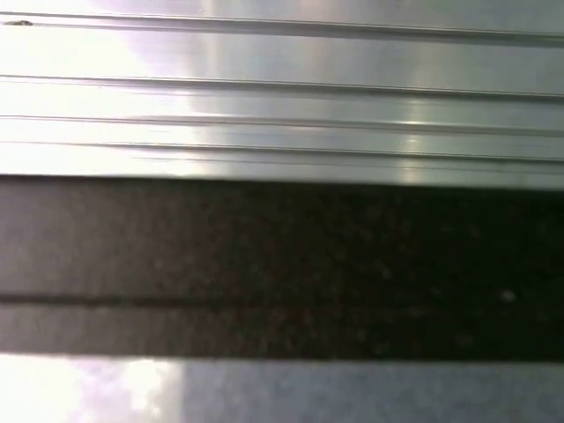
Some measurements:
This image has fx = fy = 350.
> What distance separates the point at [478, 136] from the camera?
In this image, the depth of the point at [478, 136] is roughly 20.2 centimetres.
> Does the point at [263, 140] sit beyond the 50 centimetres mark from the camera? Return a boolean.
False
> does the point at [486, 40] sit further than 50 centimetres away from the lens
Return a boolean.
False
> Let me know the depth of the point at [28, 159].
From the lens, the point at [28, 159] is about 19.7 centimetres away.
